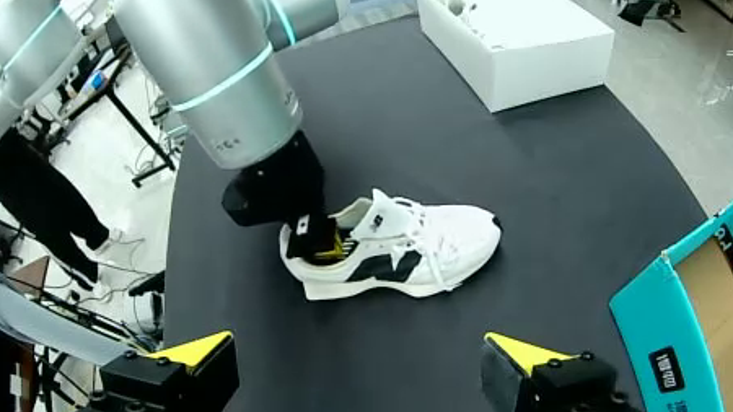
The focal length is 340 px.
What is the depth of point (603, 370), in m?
0.07
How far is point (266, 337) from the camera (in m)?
0.46
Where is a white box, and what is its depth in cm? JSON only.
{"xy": [528, 51], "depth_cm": 48.3}
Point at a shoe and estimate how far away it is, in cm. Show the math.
Location: (417, 249)
Edge pixels: (390, 197), (391, 287)
Apparent size = sqrt((391 - 390)^2 + (287 - 197)^2) = 90 px
True size: about 11.4 cm
Distance from the camera = focal length * true size / apparent size = 340 * 11.4 / 90 = 43.1 cm
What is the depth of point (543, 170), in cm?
50.6
